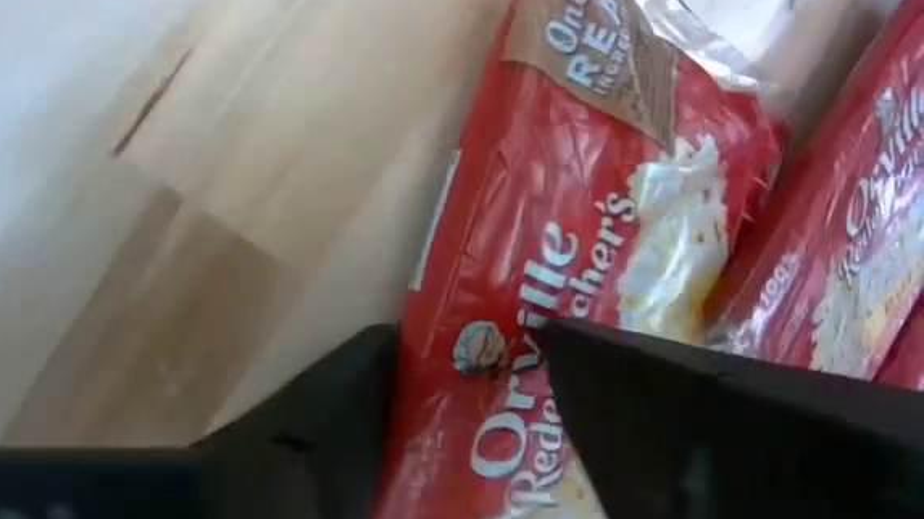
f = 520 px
Input: Where is the popcorn bag at (613,168) relative to my fingertips, in my own frame, in cm?
Output: right 2.9cm / up 3.7cm / forward 0.4cm
Input: I want to know the distance between the gripper fingertips and the red bag at (818,289). In cm, please.
Output: 9.6cm
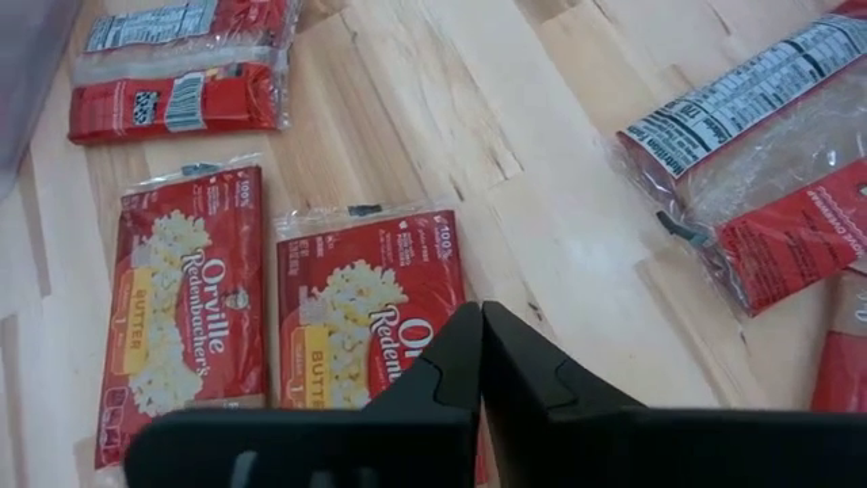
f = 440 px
Input: Where is the popcorn bag at (184,357) relative to my fingertips, in my own frame, in cm?
Output: left 15.0cm / down 8.6cm / forward 10.7cm
Input: I want to know the distance between the gripper fingertips and the packet at (182,69). In cm, please.
Output: 28.4cm
